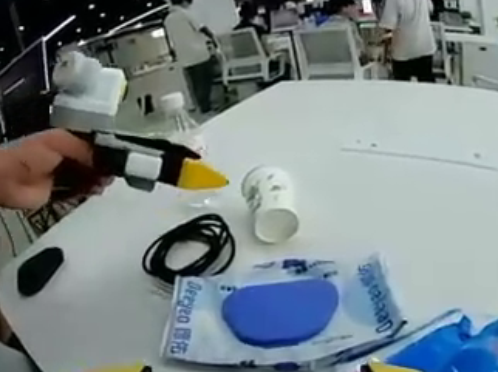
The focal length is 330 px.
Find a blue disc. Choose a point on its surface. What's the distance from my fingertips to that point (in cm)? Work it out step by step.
Where the fingertips would meet: at (279, 364), depth ≈ 12.8 cm
Blue disc: at (272, 314), depth ≈ 28.8 cm
Forward = object depth - fingertip depth = 28.8 - 12.8 = 16.0 cm
Right of the fingertips ≈ 0.7 cm
Down from the fingertips ≈ 2.0 cm
Straight-line distance = √(forward² + right² + down²) = √(16.0² + 0.7² + 2.0²) = 16.1 cm
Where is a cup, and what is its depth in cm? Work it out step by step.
Location: (266, 189)
Edges: (260, 168), (283, 241)
Span in the image = √((283 - 260)² + (241 - 168)²) = 77 px
True span ≈ 9.5 cm
Distance from the camera = focal length × true span / span in the image = 330 × 9.5 / 77 = 40.7 cm
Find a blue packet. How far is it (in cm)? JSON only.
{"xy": [466, 358], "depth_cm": 18.9}
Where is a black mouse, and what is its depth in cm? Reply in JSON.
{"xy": [42, 266], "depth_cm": 43.5}
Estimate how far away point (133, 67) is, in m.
4.642
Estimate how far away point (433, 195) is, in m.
0.394
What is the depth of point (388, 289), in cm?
26.5
